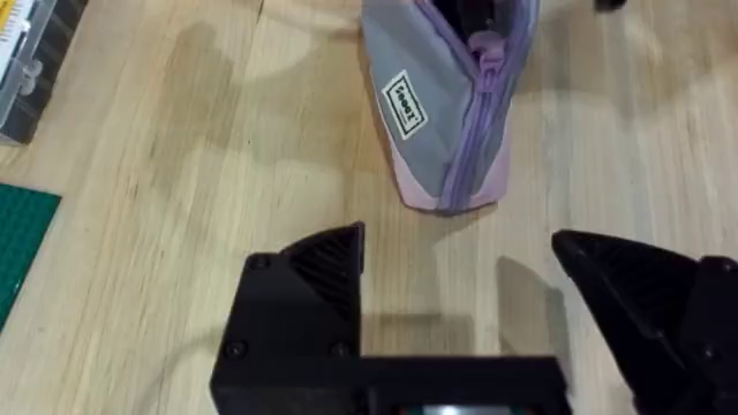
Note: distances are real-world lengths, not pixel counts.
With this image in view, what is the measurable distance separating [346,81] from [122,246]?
196mm

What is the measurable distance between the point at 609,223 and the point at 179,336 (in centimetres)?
29.7

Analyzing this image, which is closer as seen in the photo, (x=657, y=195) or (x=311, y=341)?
(x=311, y=341)

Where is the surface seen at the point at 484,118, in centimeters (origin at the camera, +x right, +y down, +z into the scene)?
(6.4, -5.0, 22.5)

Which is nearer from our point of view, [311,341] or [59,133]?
[311,341]

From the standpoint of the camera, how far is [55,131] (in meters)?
0.302

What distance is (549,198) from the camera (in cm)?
29.8

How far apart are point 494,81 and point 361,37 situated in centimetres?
15.3

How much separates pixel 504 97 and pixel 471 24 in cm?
4.2

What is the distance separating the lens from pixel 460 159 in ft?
0.776

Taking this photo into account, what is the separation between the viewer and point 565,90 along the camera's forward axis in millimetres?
326

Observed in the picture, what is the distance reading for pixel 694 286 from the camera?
5.83 inches

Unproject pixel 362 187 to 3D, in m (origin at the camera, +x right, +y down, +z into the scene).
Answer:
(-0.002, -0.017, 0.296)

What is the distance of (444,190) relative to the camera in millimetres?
257

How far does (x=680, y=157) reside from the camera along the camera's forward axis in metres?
0.312

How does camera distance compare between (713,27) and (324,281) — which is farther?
(713,27)

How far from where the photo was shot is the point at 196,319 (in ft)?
0.869

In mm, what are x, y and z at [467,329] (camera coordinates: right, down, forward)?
(65, 75, 269)

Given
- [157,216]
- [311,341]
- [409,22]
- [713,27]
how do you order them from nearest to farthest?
[311,341] < [409,22] < [157,216] < [713,27]

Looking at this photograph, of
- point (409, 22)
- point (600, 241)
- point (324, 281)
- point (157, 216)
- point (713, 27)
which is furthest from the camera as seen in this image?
point (713, 27)

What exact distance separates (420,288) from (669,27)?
0.306 m

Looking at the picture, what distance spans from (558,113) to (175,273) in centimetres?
29.8

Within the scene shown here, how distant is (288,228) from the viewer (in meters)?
0.285
